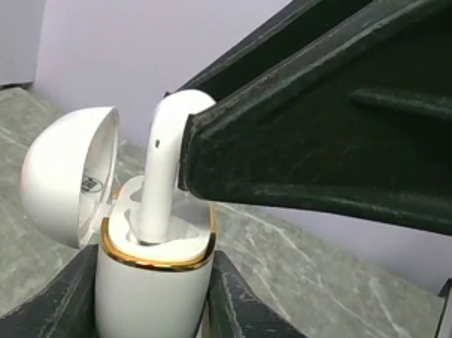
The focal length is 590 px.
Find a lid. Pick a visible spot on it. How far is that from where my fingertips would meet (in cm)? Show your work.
Where the fingertips would meet: pixel (158, 262), depth ≈ 14.9 cm
Lid: pixel (72, 158), depth ≈ 12.7 cm
Ahead = object depth − fingertip depth = 12.7 − 14.9 = -2.2 cm
Right of the fingertips ≈ -1.8 cm
Down from the fingertips ≈ -2.5 cm
Total distance = √(ahead² + right² + down²) = √((-2.2)² + (-1.8)² + (-2.5)²) = 3.8 cm
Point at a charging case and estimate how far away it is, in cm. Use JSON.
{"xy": [151, 286], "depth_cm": 10.6}
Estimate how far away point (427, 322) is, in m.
0.66
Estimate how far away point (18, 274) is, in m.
0.56
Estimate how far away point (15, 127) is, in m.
0.82
